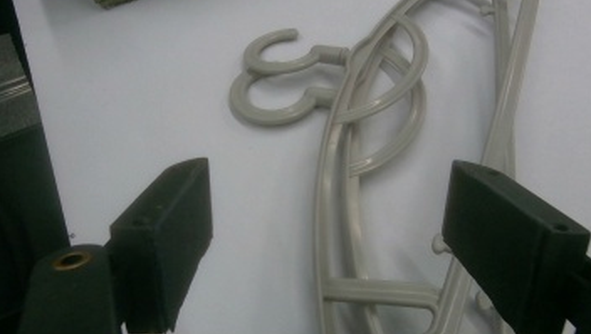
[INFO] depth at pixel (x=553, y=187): 21.7 centimeters
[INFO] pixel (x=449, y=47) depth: 28.8 centimeters
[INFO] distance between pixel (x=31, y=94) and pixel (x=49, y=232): 110.9 centimeters
